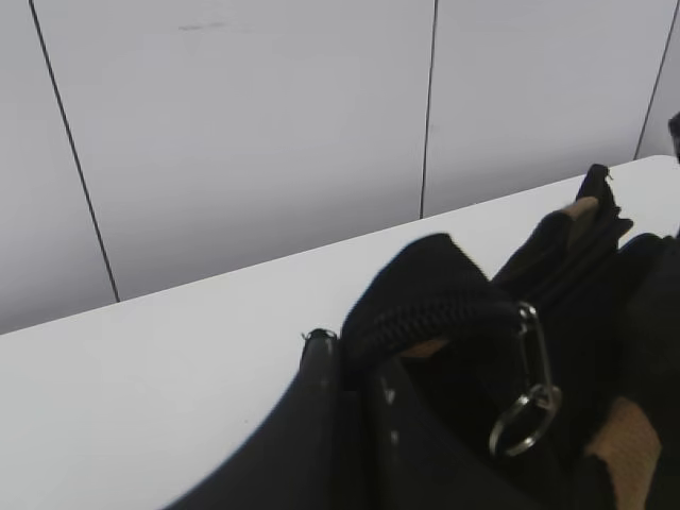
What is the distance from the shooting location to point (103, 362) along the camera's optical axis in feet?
1.44

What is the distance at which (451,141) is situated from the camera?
26.11 inches

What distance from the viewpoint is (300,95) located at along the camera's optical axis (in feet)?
1.80

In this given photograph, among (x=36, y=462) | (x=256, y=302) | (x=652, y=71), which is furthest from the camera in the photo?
(x=652, y=71)

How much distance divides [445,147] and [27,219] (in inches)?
18.53

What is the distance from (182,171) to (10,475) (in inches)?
11.79

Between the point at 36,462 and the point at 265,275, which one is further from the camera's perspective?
the point at 265,275

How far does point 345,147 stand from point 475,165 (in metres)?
0.20

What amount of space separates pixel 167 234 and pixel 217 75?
0.17 m

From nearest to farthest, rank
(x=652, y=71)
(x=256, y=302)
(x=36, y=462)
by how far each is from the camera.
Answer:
(x=36, y=462) → (x=256, y=302) → (x=652, y=71)

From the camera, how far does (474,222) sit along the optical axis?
610mm

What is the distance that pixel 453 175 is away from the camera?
2.269 feet

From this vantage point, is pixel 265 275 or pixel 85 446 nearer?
pixel 85 446

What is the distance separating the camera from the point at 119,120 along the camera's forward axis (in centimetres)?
48.8

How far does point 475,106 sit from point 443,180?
99 millimetres

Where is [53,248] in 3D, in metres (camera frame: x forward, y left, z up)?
(0.518, 0.285, -0.008)

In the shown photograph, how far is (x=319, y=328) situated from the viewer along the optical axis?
43.8 centimetres

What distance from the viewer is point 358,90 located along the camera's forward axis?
576 millimetres

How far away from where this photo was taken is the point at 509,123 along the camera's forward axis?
0.69 metres

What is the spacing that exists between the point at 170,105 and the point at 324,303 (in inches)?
9.42

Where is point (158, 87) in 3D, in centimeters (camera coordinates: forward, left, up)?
(49.0, 17.2, 14.2)

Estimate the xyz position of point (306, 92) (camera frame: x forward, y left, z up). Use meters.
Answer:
(0.552, 0.039, 0.156)
